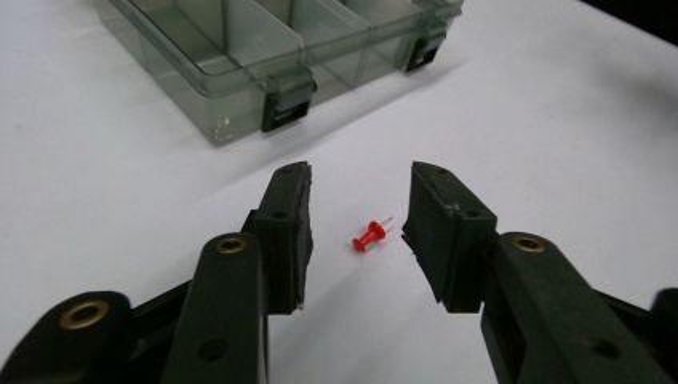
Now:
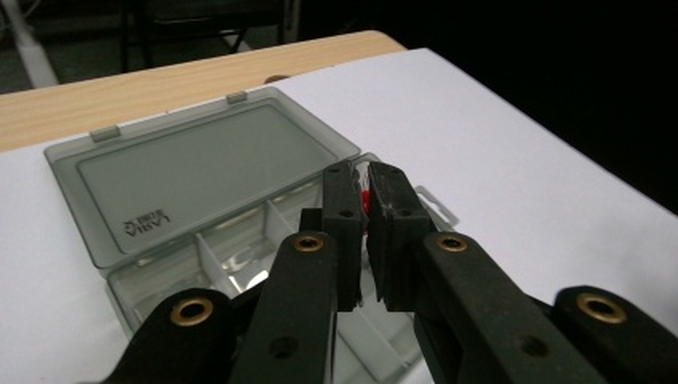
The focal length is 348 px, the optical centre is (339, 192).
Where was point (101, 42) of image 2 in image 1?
out of view
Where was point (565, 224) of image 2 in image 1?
[537, 27]
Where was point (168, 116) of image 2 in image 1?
out of view
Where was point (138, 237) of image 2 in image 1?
out of view
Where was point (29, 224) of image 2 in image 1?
out of view
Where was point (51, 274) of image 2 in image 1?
out of view
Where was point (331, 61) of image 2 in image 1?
out of view
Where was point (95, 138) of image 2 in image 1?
out of view
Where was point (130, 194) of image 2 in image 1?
out of view
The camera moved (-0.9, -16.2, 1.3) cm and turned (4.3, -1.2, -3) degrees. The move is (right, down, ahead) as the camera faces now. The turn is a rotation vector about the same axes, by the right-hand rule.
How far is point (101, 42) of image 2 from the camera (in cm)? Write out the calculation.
In image 1: out of view, so can't triangulate
Depth by eye ≈ 137.5 cm
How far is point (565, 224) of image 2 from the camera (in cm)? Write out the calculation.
In image 1: (537, 27)
Lens distortion: small
With the camera's turn undone = (537, 27) rotated by (-4.3, 1.2, 3) degrees = (548, 67)
Shift in y = 67 - 224 = -157 px
Pixels from centre = 67 - 192 = -125 px
Depth = (focal length · move down - pixels from centre · move ahead) / shift = (348 · (-16.2) - (-125) · 1.3) / (-157) = (-5637.6 - (-162.5)) / (-157) = -5475.1 / (-157) = 34.9 cm
